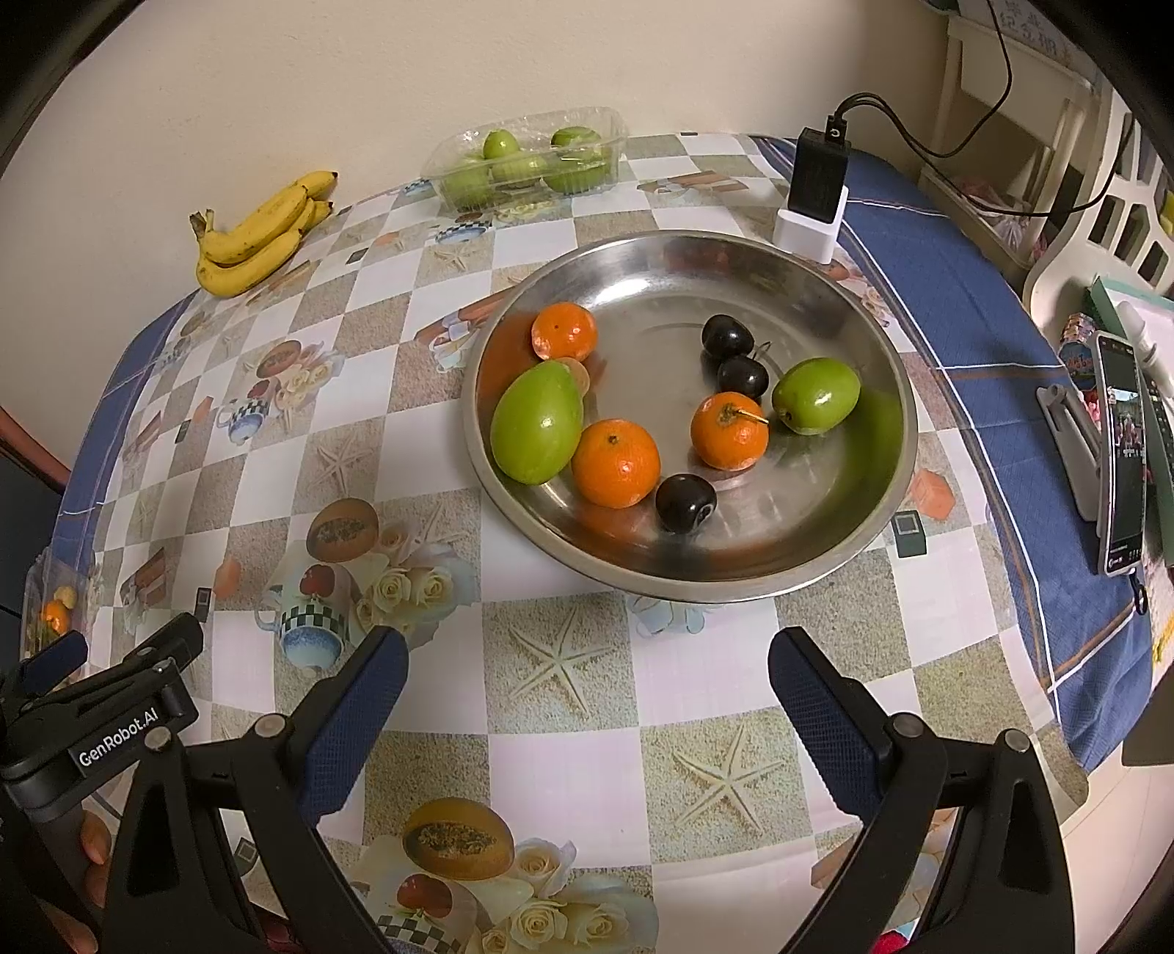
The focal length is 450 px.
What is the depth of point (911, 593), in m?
0.177
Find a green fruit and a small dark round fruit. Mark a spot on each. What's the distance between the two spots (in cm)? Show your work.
Green fruit: at (536, 425), depth ≈ 18.3 cm
Small dark round fruit: at (687, 498), depth ≈ 19.2 cm
Difference in the image plane ≈ 7.1 cm
Depth difference = 19.2 - 18.3 = 0.9 cm
Straight-line distance = sqrt(difference in the image plane^2 + depth difference^2) = sqrt(7.1^2 + 0.9^2) = 7.2 cm
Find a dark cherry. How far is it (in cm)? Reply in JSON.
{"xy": [739, 372], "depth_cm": 21.7}
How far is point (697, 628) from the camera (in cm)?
18.8
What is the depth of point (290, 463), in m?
0.260
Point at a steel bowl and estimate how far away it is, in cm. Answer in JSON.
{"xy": [792, 518], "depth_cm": 20.3}
